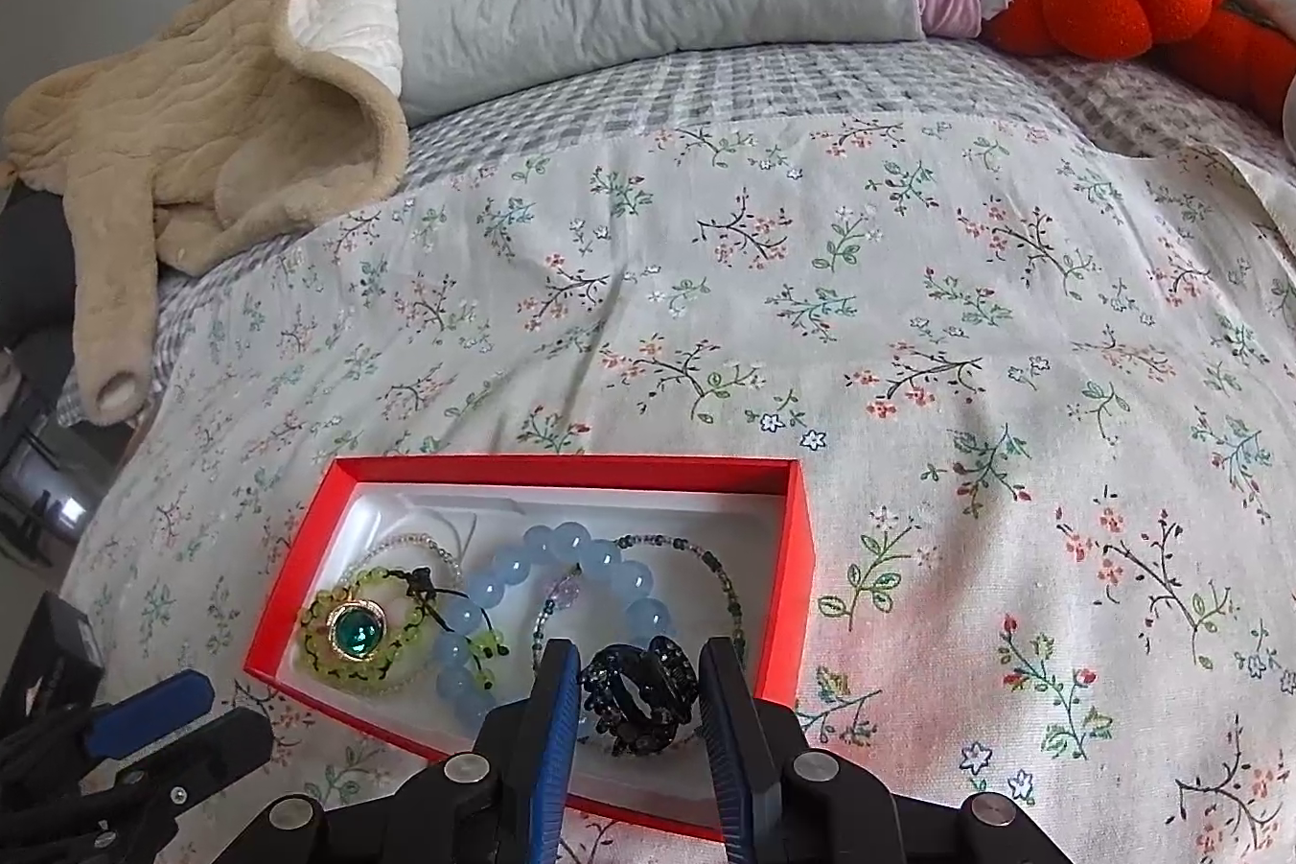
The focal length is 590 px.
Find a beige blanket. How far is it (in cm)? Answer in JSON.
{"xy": [207, 109], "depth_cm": 55.9}
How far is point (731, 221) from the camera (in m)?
0.309
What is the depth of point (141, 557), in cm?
31.5
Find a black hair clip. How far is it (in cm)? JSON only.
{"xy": [638, 694], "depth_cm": 11.8}
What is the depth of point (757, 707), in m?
0.095
